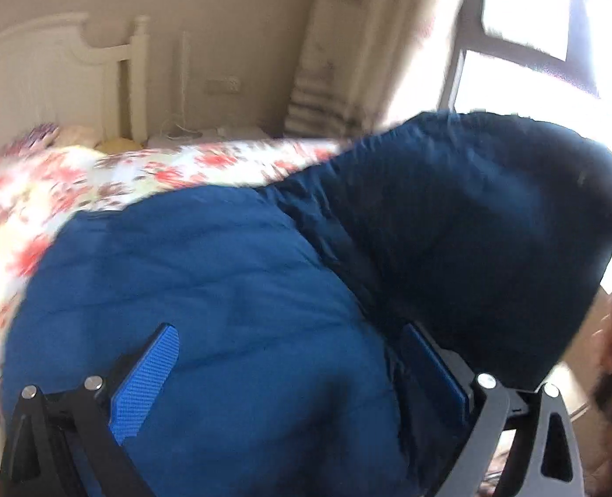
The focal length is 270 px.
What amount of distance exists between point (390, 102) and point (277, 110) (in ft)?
2.318

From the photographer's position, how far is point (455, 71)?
80.2 centimetres

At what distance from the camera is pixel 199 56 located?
83.8 centimetres

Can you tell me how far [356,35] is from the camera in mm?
718

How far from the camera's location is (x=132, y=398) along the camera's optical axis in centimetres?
6.0

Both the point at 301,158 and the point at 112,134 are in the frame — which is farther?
the point at 112,134

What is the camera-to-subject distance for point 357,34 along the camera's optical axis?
2.344 feet

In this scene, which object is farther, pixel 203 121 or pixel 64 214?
pixel 203 121

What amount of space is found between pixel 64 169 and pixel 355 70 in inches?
33.67

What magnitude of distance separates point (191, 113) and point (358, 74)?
0.692 m

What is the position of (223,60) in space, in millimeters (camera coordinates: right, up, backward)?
(-330, 786, -899)

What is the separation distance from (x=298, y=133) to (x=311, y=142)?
428 millimetres

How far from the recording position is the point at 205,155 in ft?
1.409

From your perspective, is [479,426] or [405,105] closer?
[479,426]

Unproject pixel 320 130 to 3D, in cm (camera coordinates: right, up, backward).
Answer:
(5.7, 43.7, -94.3)

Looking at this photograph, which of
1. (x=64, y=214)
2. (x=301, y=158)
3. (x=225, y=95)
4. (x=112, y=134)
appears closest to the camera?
(x=64, y=214)

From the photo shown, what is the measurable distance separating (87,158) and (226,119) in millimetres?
808

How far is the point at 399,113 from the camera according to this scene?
625mm

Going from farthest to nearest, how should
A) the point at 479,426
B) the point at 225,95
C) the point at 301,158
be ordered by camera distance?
1. the point at 225,95
2. the point at 301,158
3. the point at 479,426

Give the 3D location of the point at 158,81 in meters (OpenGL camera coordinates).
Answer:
(-0.576, 0.671, -0.817)

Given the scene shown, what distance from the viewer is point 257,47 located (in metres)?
0.923

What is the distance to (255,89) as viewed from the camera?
104.2 cm

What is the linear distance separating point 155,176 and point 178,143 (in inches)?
24.97
